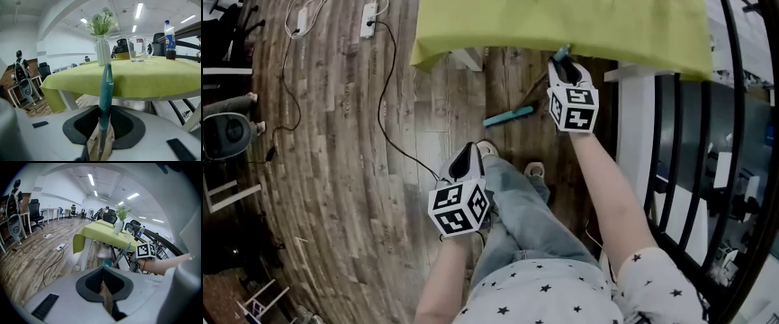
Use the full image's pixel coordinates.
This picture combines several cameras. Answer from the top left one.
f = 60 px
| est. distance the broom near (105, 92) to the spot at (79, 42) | 491.3cm |
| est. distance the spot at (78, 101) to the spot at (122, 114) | 134.2cm |
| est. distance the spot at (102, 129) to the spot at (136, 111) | 9.0cm |
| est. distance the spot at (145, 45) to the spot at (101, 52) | 18.0cm |
